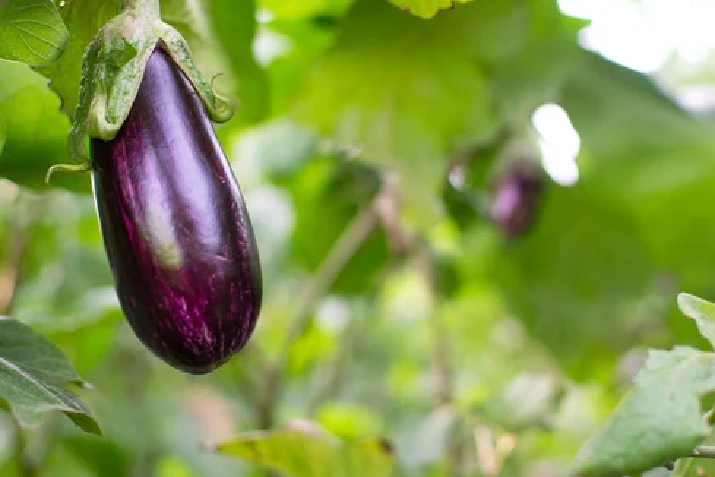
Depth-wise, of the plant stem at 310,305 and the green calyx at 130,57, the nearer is the green calyx.
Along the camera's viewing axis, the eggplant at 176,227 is 63.0 cm out.
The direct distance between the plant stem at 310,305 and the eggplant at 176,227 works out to 57.5 cm.
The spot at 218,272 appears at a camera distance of 63.2 cm.
